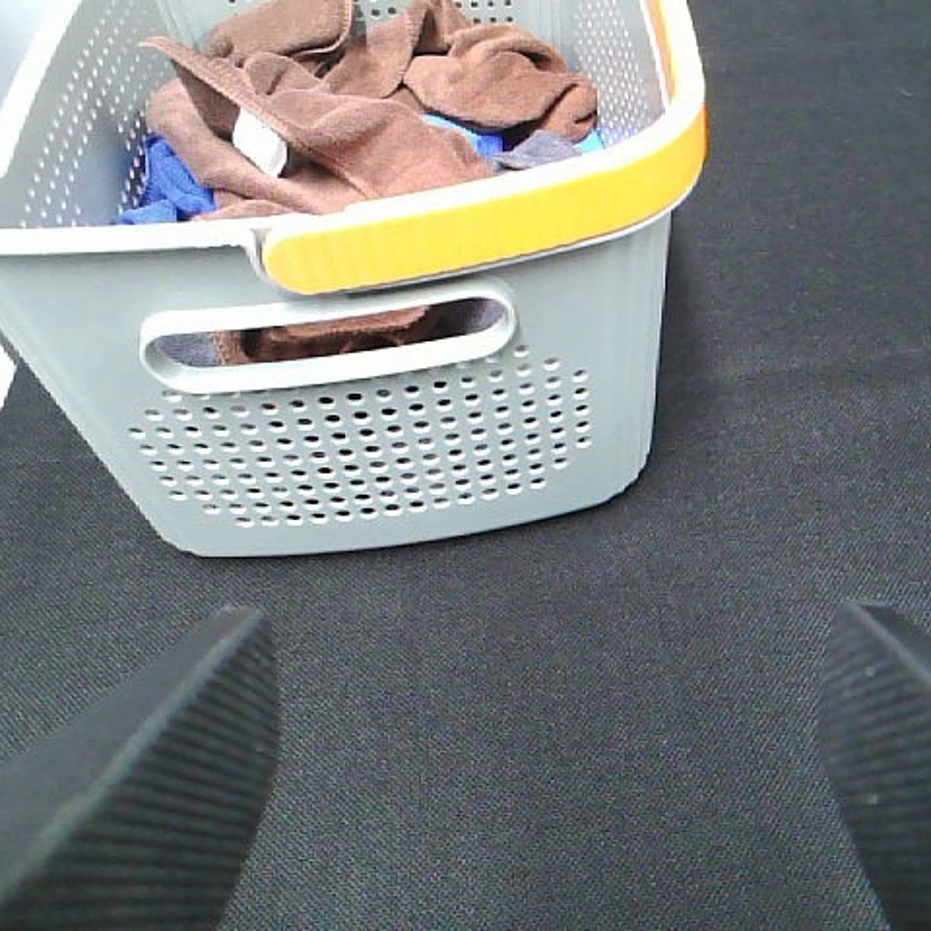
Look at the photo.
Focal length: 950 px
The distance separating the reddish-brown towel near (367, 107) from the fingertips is 37.2 cm.
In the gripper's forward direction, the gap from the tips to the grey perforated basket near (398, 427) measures 23.7 cm.
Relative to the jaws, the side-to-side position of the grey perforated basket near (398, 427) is 5.3 cm to the left.
